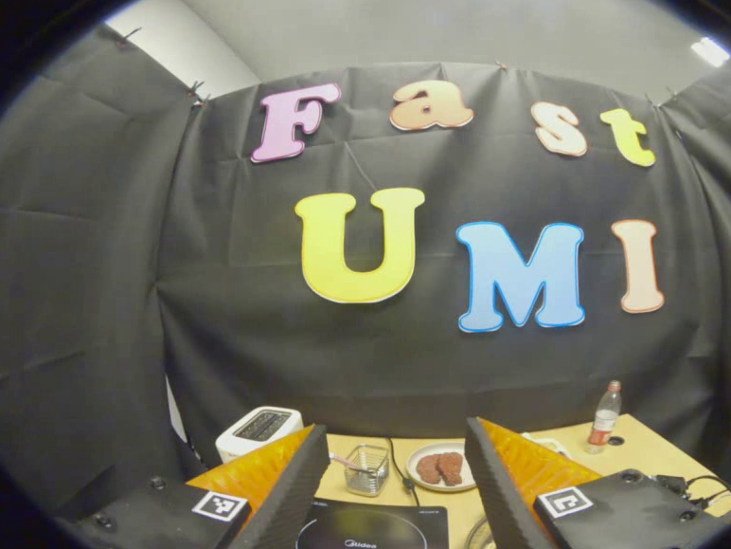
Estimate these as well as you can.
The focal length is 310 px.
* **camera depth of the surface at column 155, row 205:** 33.8 in
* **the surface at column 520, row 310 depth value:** 30.2 in
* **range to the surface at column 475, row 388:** 30.6 in
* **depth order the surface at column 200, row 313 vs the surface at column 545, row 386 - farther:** The surface at column 200, row 313
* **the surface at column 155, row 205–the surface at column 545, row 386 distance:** 57.4 in
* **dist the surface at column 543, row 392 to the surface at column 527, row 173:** 30.0 in
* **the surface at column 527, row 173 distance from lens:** 30.5 in
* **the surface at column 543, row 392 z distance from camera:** 29.0 in
